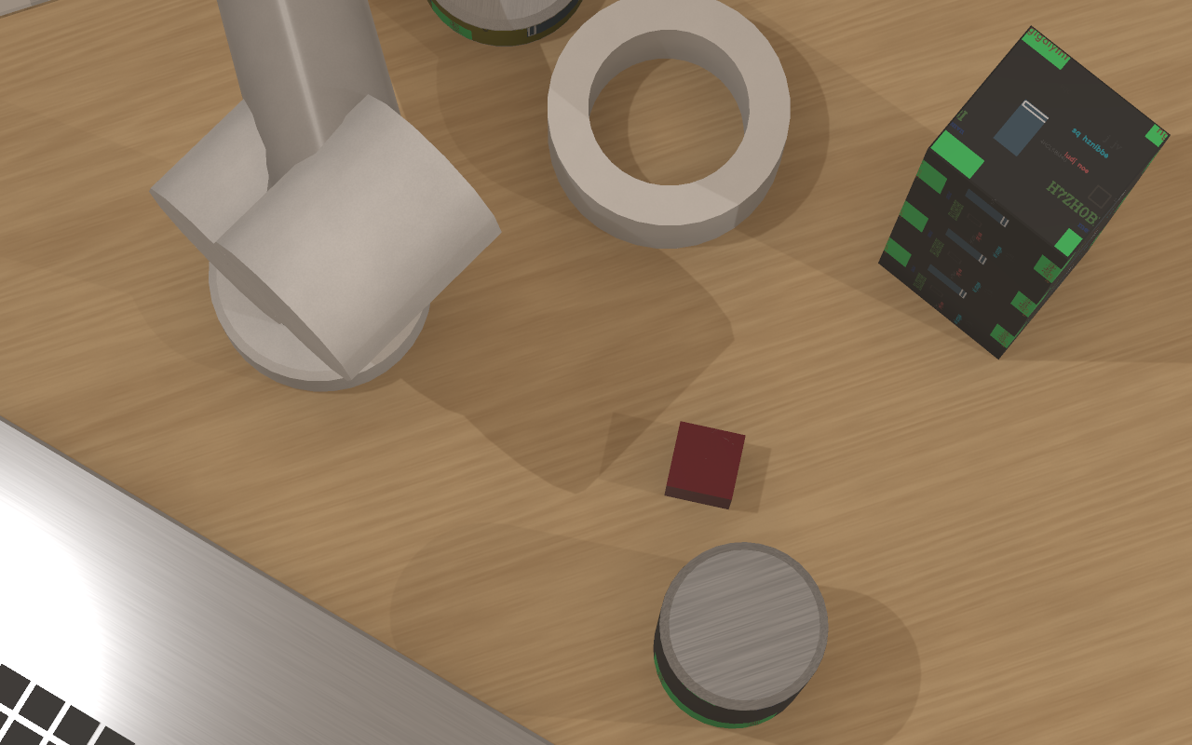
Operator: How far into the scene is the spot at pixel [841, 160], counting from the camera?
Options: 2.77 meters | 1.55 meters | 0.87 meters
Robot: 1.55 meters
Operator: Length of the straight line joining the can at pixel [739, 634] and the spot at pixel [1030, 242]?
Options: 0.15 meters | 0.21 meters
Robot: 0.21 meters
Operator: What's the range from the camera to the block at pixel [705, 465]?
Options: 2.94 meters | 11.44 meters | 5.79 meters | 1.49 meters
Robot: 1.49 meters
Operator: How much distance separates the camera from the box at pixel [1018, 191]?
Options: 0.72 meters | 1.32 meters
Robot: 1.32 meters
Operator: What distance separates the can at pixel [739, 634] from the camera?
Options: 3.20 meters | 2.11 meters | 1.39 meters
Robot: 1.39 meters
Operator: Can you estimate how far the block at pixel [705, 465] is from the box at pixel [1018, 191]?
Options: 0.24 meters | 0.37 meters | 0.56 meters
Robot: 0.24 meters
